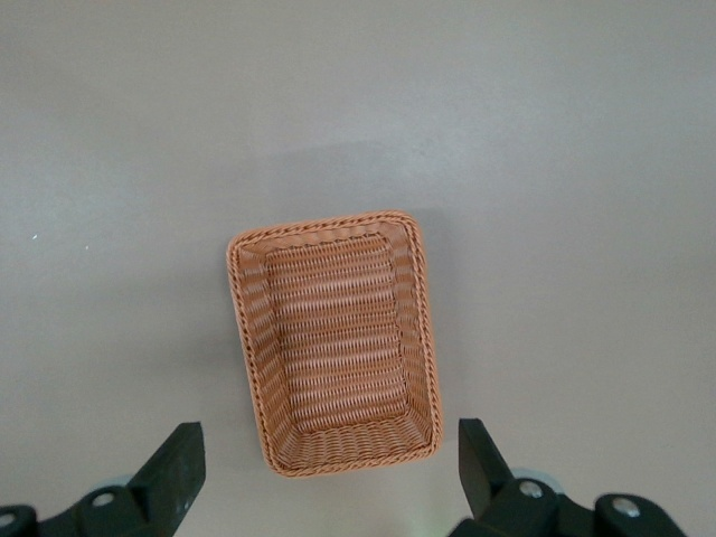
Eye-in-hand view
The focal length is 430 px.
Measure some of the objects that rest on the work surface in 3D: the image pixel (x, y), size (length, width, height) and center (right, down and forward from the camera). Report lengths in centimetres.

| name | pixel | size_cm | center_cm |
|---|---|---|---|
| brown wicker basket | [332, 316] | [33.0, 24.2, 5.8] | [-2.5, 10.0, 58.3] |

